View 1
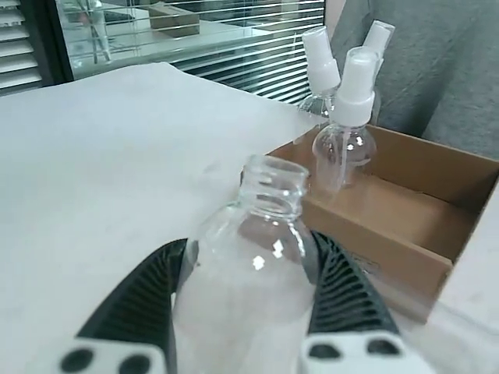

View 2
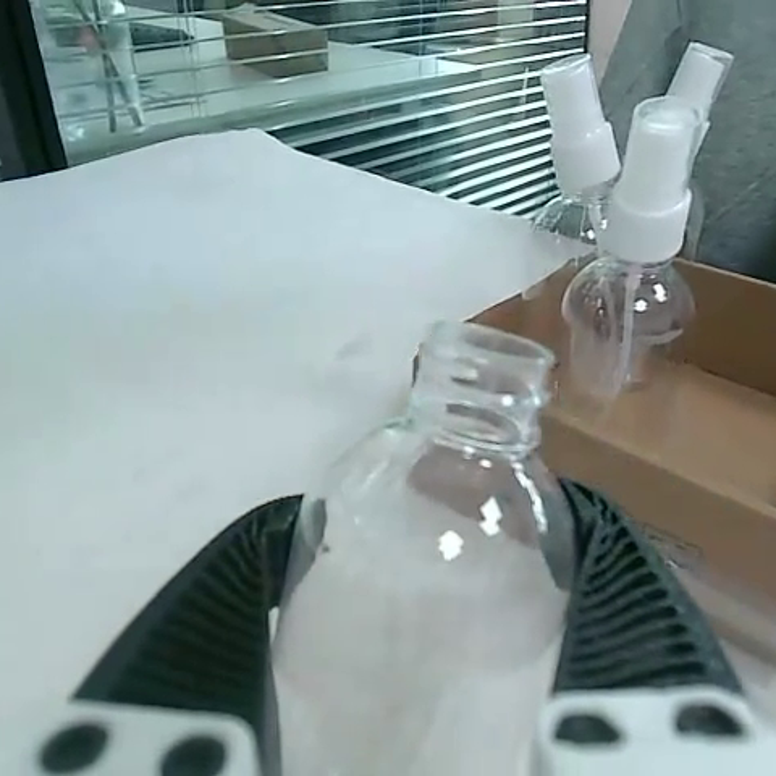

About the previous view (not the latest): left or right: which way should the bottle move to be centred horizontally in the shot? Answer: Left
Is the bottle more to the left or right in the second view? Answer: Right
